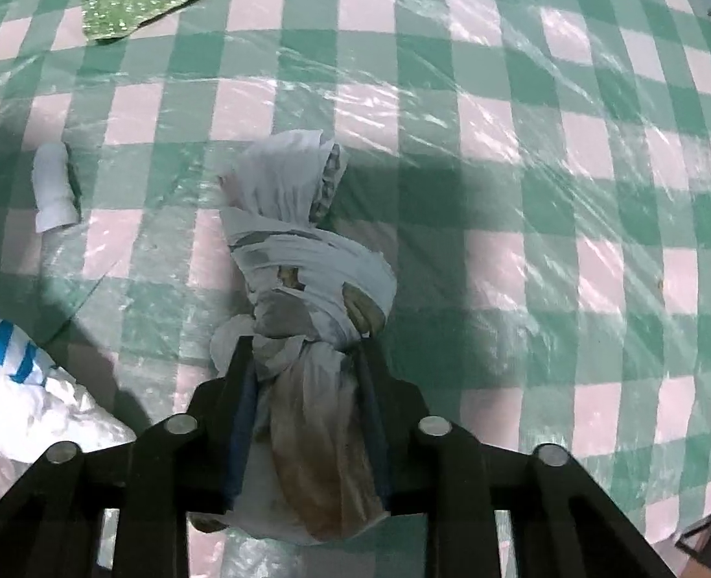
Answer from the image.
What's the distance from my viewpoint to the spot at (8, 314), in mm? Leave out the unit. 150
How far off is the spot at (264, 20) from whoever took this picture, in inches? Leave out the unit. 6.8
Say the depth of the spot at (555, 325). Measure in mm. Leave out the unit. 168
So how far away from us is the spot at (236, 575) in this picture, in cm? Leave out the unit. 13.0
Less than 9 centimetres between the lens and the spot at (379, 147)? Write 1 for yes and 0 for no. 0
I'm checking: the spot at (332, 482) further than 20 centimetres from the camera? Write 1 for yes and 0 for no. 0
